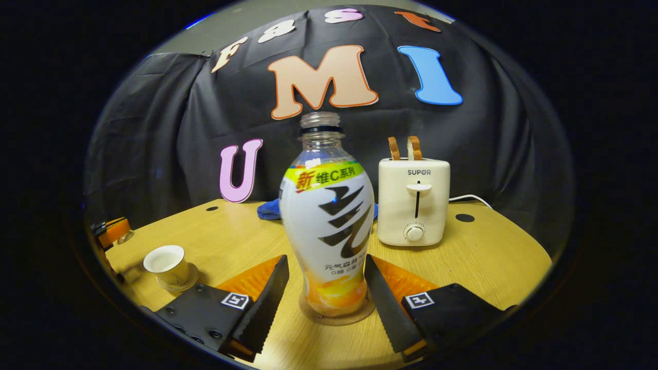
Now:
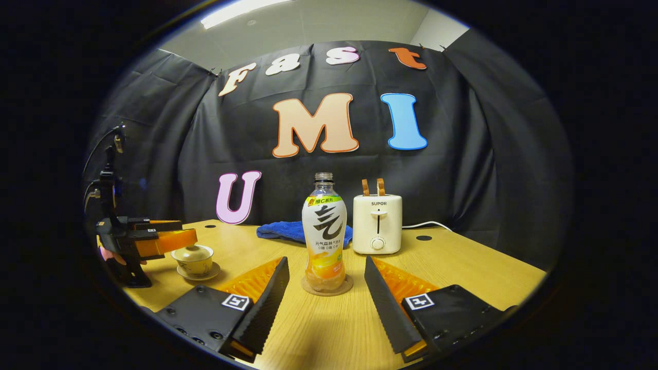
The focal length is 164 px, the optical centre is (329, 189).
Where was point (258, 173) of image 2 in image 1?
[259, 141]
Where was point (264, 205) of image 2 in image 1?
[269, 176]
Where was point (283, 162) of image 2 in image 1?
[286, 125]
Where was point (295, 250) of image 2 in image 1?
hidden
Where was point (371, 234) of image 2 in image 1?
[406, 218]
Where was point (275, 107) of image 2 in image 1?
[271, 67]
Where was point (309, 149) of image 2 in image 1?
[315, 105]
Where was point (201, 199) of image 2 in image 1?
[203, 179]
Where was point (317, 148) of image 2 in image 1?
[326, 103]
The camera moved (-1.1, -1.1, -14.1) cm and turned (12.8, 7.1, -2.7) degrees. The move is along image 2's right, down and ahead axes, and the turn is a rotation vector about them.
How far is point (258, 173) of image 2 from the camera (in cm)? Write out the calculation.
In image 1: (259, 141)
Lens distortion: too large to triangulate
Estimated depth: about 74.5 cm
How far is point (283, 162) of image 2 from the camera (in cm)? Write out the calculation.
In image 1: (286, 125)
Lens distortion: too large to triangulate
Estimated depth: about 72.6 cm
